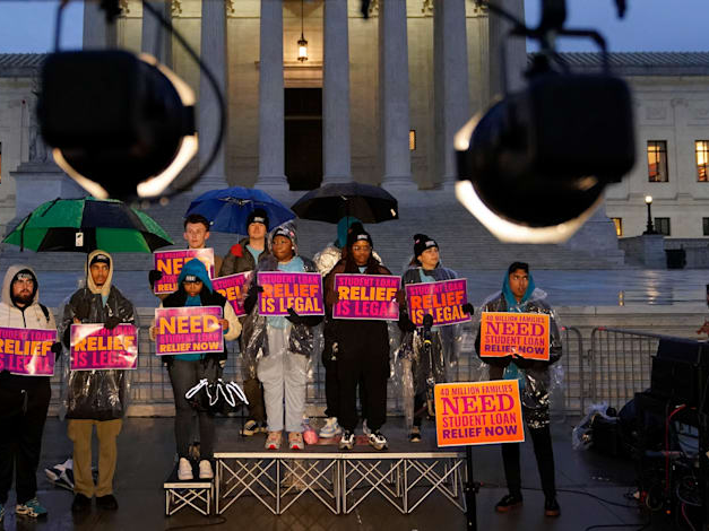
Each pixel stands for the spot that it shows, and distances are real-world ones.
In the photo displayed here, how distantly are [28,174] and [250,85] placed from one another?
13.6 metres

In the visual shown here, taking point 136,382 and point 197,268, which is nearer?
point 197,268

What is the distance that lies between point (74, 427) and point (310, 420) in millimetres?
2302

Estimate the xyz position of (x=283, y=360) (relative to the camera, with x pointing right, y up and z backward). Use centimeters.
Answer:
(-65, -87, -653)

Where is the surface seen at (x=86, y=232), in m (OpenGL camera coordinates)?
(-2.78, 0.35, -7.26)

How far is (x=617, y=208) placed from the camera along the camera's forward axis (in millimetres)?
46326

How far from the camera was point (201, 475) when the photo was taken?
548 cm

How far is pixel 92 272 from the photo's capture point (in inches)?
227

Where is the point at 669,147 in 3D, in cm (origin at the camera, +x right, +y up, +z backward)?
(1986, 748, -4749)

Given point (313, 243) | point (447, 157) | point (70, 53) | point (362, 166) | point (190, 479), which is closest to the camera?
point (70, 53)

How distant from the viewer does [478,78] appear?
36651 millimetres

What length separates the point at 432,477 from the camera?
577 cm

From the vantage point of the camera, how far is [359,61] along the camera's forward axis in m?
36.3

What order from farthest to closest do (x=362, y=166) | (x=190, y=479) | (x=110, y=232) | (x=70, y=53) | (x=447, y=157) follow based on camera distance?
(x=362, y=166)
(x=447, y=157)
(x=110, y=232)
(x=190, y=479)
(x=70, y=53)

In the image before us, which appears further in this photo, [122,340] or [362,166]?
[362,166]

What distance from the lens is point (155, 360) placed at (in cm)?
977

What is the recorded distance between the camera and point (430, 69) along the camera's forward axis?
120 ft

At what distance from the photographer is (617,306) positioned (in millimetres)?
11492

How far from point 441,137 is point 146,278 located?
54.3 feet

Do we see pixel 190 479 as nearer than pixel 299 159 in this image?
Yes

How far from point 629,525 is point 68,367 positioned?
4.61m

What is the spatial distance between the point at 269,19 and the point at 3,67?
75.9ft

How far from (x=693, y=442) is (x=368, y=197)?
4.52m
